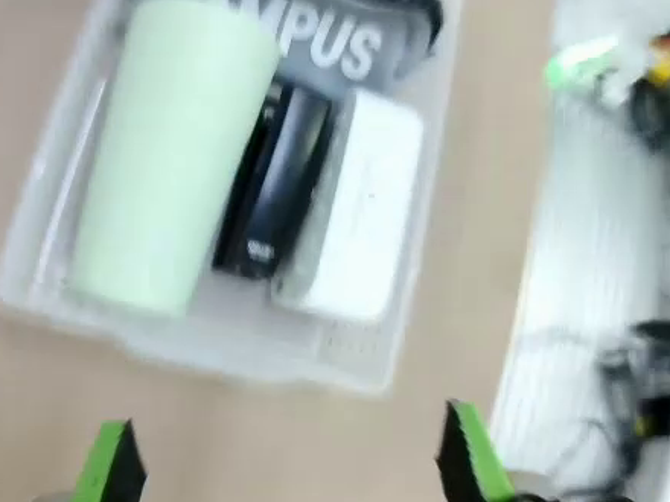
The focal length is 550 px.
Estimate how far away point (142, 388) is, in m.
0.333
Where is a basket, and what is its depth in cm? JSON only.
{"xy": [203, 346], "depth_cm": 34.8}
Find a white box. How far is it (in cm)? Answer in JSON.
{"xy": [361, 207], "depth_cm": 31.2}
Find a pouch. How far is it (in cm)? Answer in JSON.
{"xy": [323, 32], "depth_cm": 32.3}
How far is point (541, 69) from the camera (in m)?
0.472
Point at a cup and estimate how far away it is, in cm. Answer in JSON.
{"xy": [172, 146], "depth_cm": 26.2}
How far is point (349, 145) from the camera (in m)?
0.307
